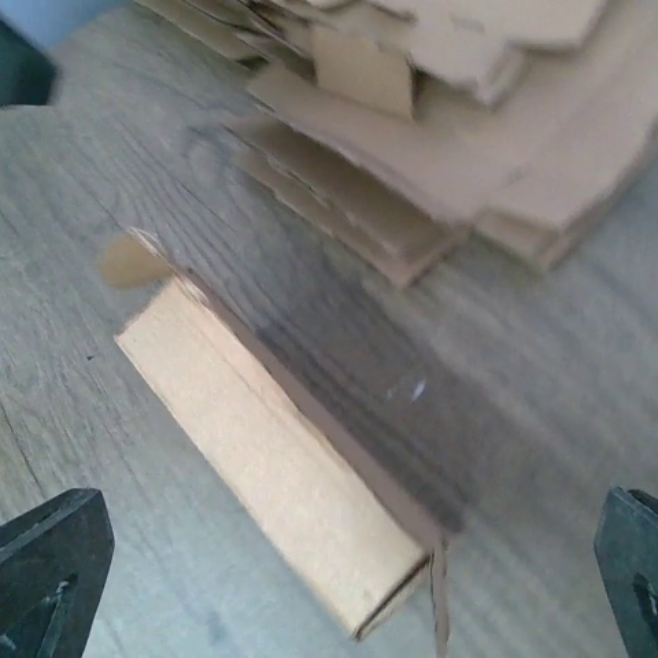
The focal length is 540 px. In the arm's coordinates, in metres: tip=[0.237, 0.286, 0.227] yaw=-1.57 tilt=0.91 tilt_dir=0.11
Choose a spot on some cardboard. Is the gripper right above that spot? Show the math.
Cardboard: at (343, 524)
Spot straight below the gripper: (396, 560)
Error right in the image ≈ -0.020 m
Error up in the image ≈ 0.012 m
Image right, in the arm's axes = (cos(yaw), sin(yaw)) = (cos(-1.57), sin(-1.57)) = (0.001, -1.000)
Image up, in the arm's axes = (-sin(yaw), cos(yaw)) = (1.000, 0.001)
Move = error right × image right + error up × image up = -0.020 × (0.001, -1.000) + 0.012 × (1.000, 0.001) = (0.012, 0.020) m
Target = tip + move = (0.237, 0.286) + (0.012, 0.020) = (0.249, 0.306) m
Length of the move = √(0.012² + 0.020²) = 0.023 m
Lined up (within 0.02 m)? 0.023 ≥ 0.02, so no
